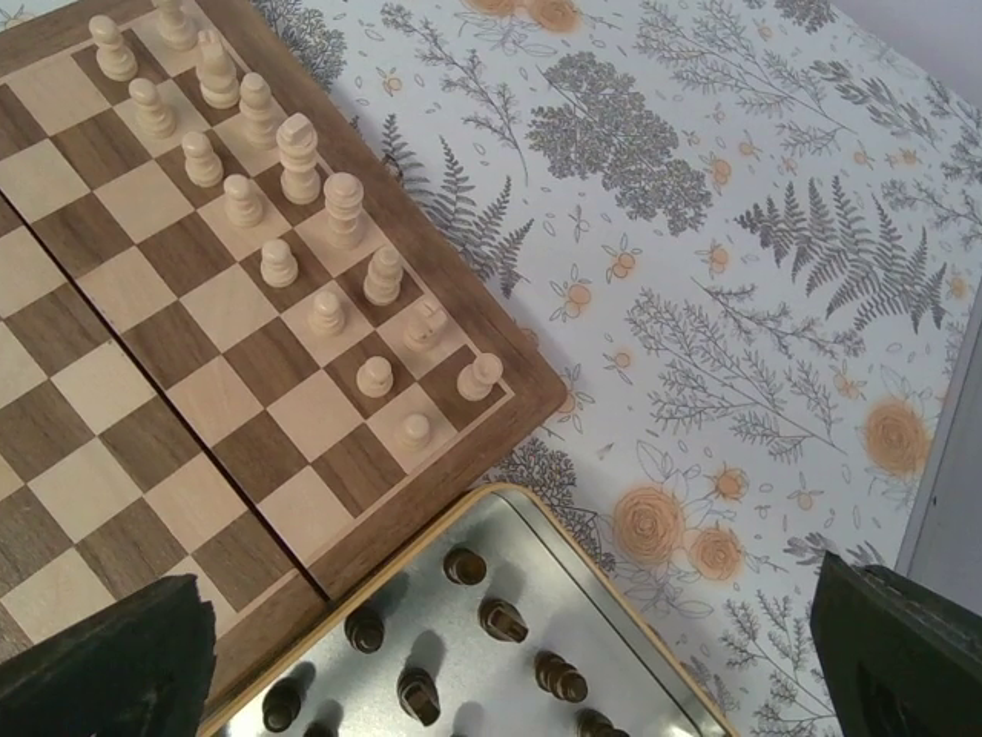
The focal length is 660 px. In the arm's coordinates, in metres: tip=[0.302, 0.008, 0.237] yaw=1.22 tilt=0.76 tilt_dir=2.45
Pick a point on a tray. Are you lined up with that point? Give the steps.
Tray: at (499, 522)
Going straight down, the gripper lands at: (402, 573)
Gap right in the image: about 0.052 m
Gap up in the image: about 0.022 m
Image right, in the arm's axes = (cos(yaw), sin(yaw)) = (cos(1.22), sin(1.22)) = (0.344, 0.939)
Image up, in the arm's axes = (-sin(yaw), cos(yaw)) = (-0.939, 0.344)
Move = gap right * image right + gap up * image up = 0.052 * (0.344, 0.939) + 0.022 * (-0.939, 0.344) = (-0.003, 0.056) m
New position = tip + move = (0.302, 0.008) + (-0.003, 0.056) = (0.299, 0.064) m
Length of the move = sqrt((-0.003)^2 + 0.056^2) = 0.056 m
Lined up (within 0.02 m)? 0.056 >= 0.02, so no
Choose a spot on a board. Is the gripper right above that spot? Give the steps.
Board: at (48, 495)
Going straight down, the gripper lands at: (402, 573)
Gap right in the image: about -0.136 m
Gap up in the image: about 0.029 m
Image right, in the arm's axes = (cos(yaw), sin(yaw)) = (cos(1.22), sin(1.22)) = (0.344, 0.939)
Image up, in the arm's axes = (-sin(yaw), cos(yaw)) = (-0.939, 0.344)
Move = gap right * image right + gap up * image up = -0.136 * (0.344, 0.939) + 0.029 * (-0.939, 0.344) = (-0.074, -0.118) m
New position = tip + move = (0.302, 0.008) + (-0.074, -0.118) = (0.228, -0.110) m
Length of the move = sqrt((-0.074)^2 + (-0.118)^2) = 0.139 m
Lined up (within 0.02 m)? 0.139 >= 0.02, so no
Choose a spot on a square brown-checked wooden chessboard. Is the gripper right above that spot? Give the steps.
Square brown-checked wooden chessboard: at (143, 238)
Going straight down, the gripper lands at: (402, 573)
Gap right in the image: about -0.115 m
Gap up in the image: about 0.140 m
Image right, in the arm's axes = (cos(yaw), sin(yaw)) = (cos(1.22), sin(1.22)) = (0.344, 0.939)
Image up, in the arm's axes = (-sin(yaw), cos(yaw)) = (-0.939, 0.344)
Move = gap right * image right + gap up * image up = -0.115 * (0.344, 0.939) + 0.140 * (-0.939, 0.344) = (-0.171, -0.060) m
New position = tip + move = (0.302, 0.008) + (-0.171, -0.060) = (0.131, -0.052) m
Length of the move = sqrt((-0.171)^2 + (-0.060)^2) = 0.181 m
Lined up (within 0.02 m)? 0.181 >= 0.02, so no
